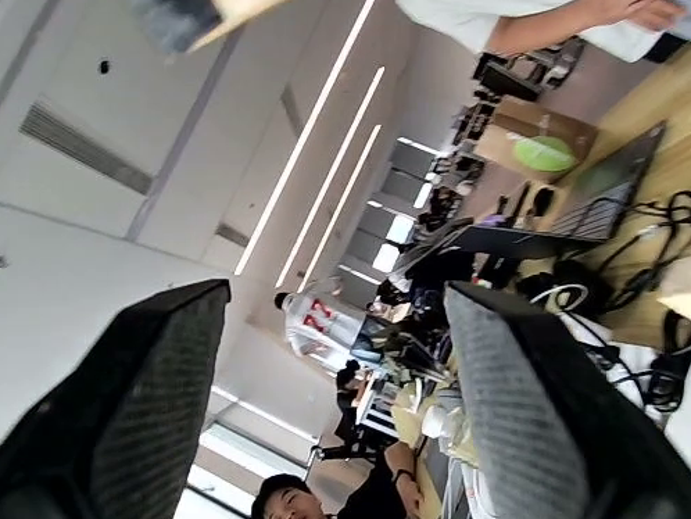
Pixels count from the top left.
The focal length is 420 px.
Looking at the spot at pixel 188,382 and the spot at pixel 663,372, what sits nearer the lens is the spot at pixel 188,382.
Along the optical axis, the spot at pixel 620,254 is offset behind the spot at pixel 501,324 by 676 mm.
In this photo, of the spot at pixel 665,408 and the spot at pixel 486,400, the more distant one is the spot at pixel 665,408.
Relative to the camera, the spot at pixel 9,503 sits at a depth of 45 mm.
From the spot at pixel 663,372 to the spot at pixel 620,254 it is 329 mm.
